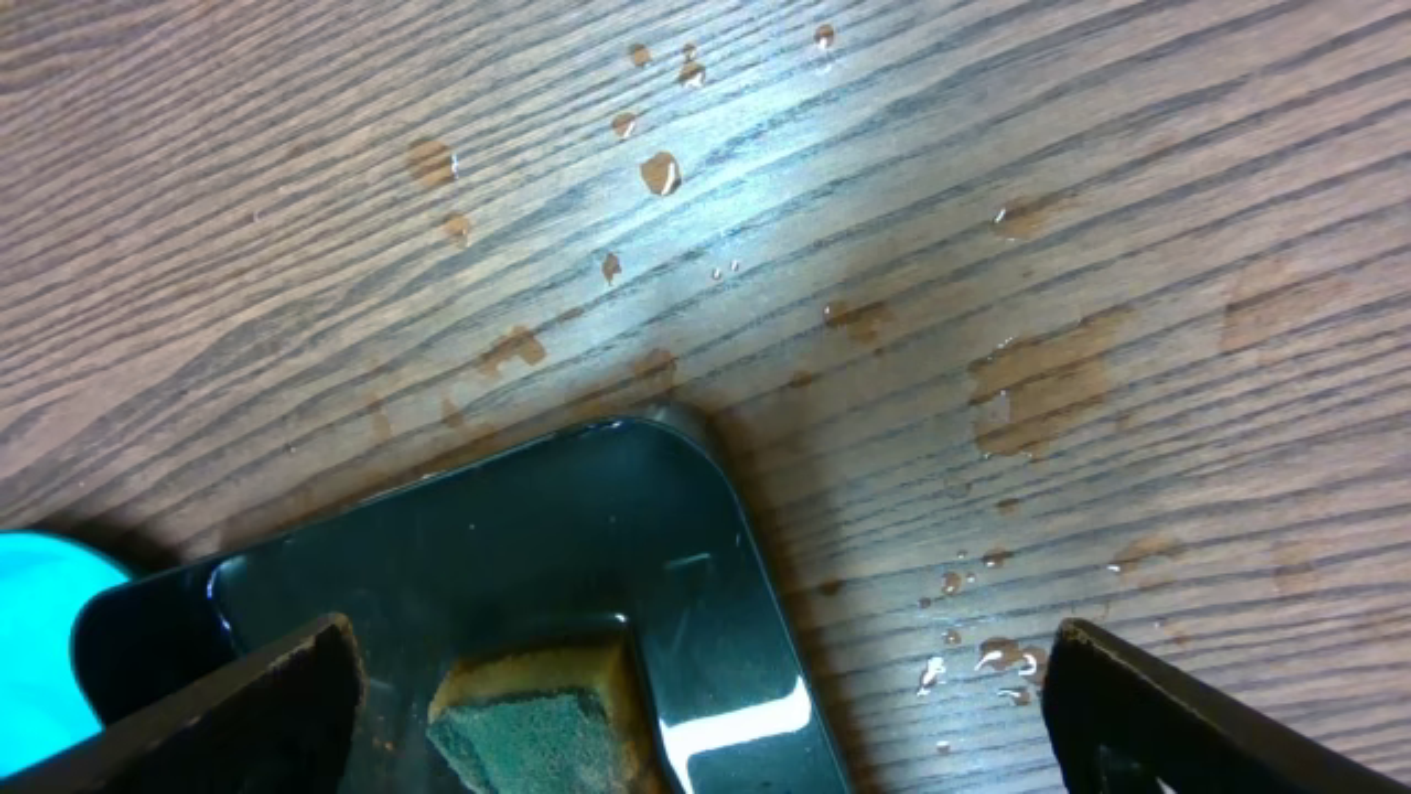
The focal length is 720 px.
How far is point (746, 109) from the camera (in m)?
0.174
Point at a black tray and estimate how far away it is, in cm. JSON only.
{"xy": [580, 537], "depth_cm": 20.4}
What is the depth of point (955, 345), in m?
0.179
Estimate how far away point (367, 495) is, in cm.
21.4
